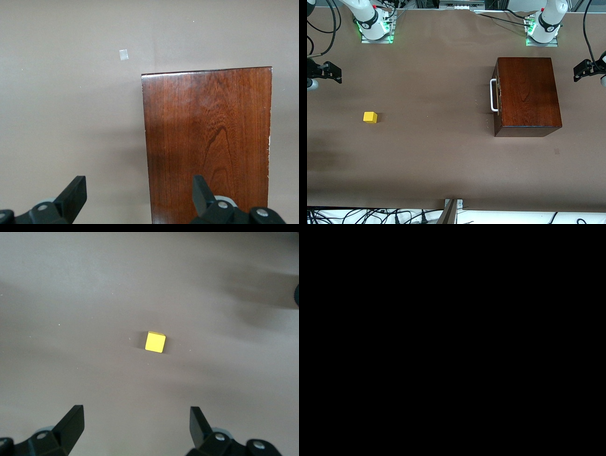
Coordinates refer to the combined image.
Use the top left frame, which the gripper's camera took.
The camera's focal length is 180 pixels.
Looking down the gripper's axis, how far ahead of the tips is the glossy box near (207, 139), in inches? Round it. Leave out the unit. 8
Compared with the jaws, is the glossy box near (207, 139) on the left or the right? right
